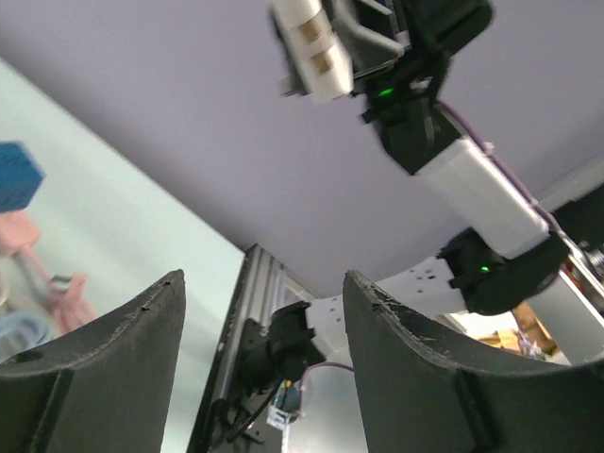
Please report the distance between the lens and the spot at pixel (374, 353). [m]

0.098 m

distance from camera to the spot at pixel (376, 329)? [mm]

97 mm

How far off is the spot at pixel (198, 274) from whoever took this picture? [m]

0.689 m

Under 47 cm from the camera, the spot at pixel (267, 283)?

No

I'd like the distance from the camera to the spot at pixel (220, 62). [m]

0.681 m

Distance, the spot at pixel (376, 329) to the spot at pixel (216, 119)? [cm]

69.5 cm

